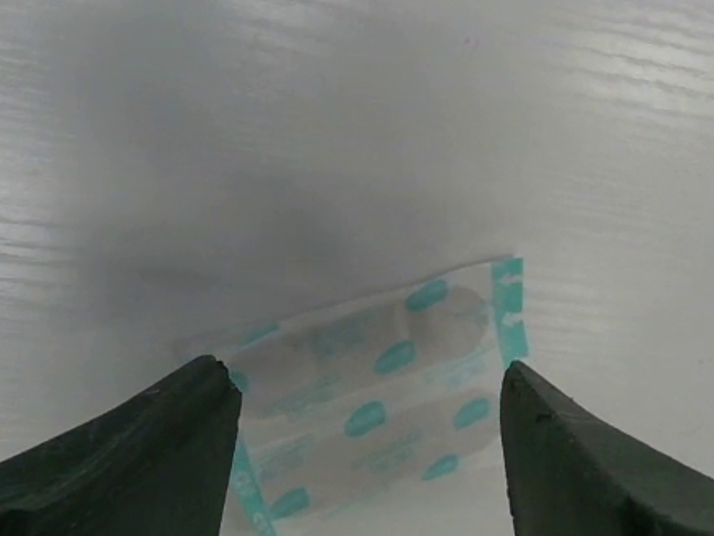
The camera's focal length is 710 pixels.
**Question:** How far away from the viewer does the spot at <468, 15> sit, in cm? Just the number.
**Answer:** 16.4

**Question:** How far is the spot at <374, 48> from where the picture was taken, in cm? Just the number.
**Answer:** 16.1

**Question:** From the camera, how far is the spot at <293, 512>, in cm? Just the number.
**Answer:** 19.6

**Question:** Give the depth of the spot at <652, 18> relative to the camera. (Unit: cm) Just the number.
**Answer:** 17.5

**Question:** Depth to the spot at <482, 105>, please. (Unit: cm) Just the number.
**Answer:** 17.1

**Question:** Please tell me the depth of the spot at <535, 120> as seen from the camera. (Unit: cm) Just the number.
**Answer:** 17.6

